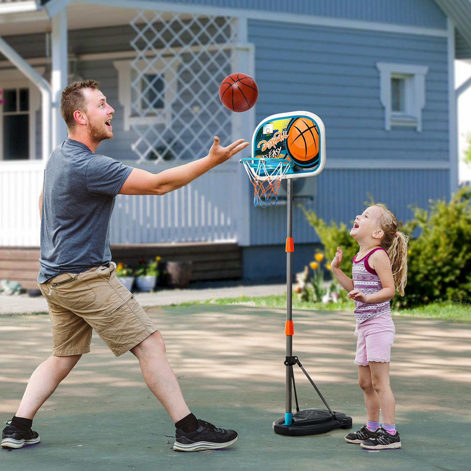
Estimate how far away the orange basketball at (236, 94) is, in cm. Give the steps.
Edges: (218, 92), (258, 92)
Physical span ≈ 25.7 cm
Span in the image = 258 - 218 = 40 px
Focal length ≈ 1390 px
Distance = focal length × physical span / span in the image = 1390 × 25.7 / 40 = 893.1 cm
